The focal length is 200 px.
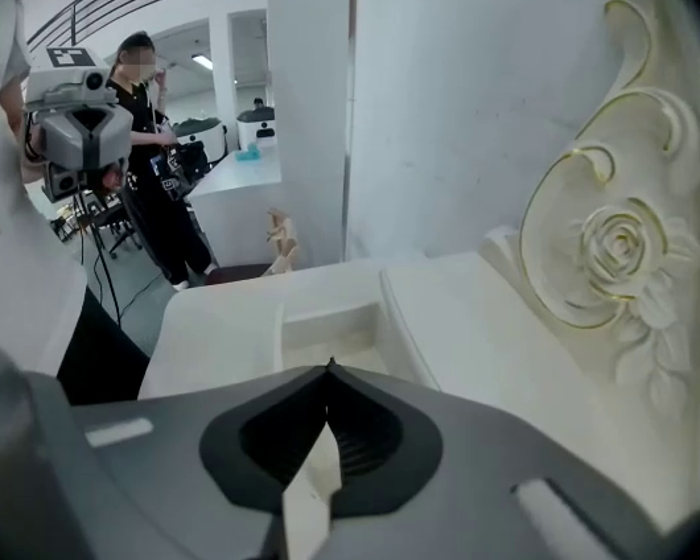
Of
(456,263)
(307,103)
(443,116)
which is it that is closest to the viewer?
(456,263)

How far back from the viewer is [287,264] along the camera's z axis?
481 mm

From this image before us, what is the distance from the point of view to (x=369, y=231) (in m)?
0.676

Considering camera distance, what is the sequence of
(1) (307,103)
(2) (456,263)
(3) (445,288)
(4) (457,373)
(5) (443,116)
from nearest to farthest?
1. (4) (457,373)
2. (3) (445,288)
3. (2) (456,263)
4. (5) (443,116)
5. (1) (307,103)

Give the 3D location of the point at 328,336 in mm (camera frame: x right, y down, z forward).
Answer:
(-22, 58, 200)

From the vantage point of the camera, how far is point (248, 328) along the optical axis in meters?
0.246

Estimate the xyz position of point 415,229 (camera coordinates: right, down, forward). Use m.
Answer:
(0.146, -0.111, 0.427)

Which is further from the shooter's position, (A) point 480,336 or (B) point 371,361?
(B) point 371,361

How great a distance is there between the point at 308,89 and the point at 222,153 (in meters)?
1.835

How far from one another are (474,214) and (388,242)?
297mm

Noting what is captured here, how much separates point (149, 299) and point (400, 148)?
6.159 feet

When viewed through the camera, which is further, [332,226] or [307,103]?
[332,226]

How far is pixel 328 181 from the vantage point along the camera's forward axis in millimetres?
744

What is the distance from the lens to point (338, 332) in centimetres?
20.4

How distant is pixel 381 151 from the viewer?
48.9 cm

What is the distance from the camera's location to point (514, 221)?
0.210 m

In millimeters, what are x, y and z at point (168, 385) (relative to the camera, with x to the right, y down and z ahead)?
(-220, 134, 173)

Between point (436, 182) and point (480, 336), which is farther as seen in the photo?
point (436, 182)

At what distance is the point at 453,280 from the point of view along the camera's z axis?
0.644 ft

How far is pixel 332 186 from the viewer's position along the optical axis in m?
0.765

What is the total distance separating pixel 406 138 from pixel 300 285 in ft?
1.264

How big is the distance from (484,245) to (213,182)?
3.185 ft

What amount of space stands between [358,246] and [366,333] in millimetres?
614
